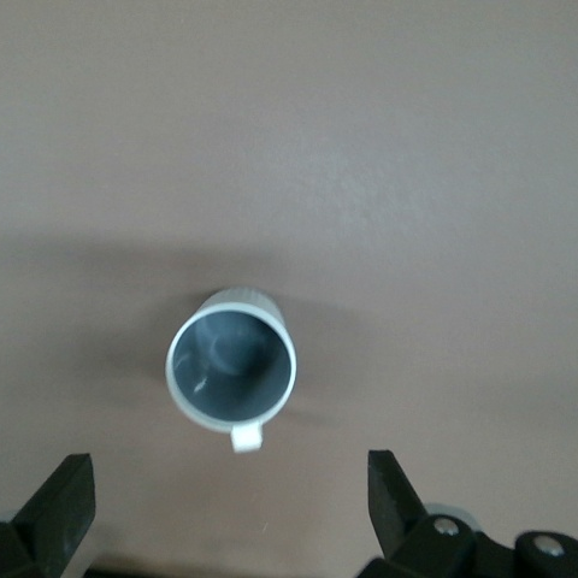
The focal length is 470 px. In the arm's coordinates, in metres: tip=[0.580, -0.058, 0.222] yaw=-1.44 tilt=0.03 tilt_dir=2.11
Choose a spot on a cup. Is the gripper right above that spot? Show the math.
Cup: at (230, 364)
Going straight down, the gripper lands at: (253, 329)
Gap right in the picture ≈ -0.020 m
Gap up in the picture ≈ -0.030 m
Picture right, in the arm's axes = (cos(yaw), sin(yaw)) = (cos(-1.44), sin(-1.44)) = (0.130, -0.991)
Picture up, in the arm's axes = (-sin(yaw), cos(yaw)) = (0.991, 0.130)
Move = gap right × picture right + gap up × picture up = -0.020 × (0.130, -0.991) + (-0.030) × (0.991, 0.130) = (-0.032, 0.016) m
Target = tip + move = (0.580, -0.058) + (-0.032, 0.016) = (0.548, -0.042) m
Distance to move = √((-0.032)² + 0.016²) = 0.036 m
Lined up (within 0.02 m)? 0.036 ≥ 0.02, so no
